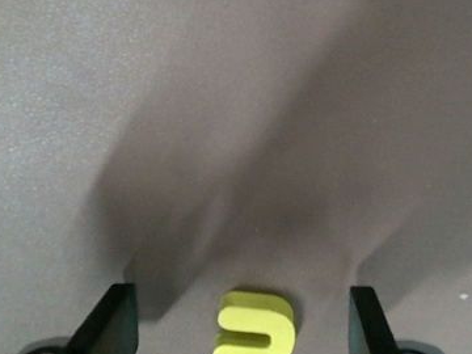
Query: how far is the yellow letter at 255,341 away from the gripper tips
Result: 11 mm
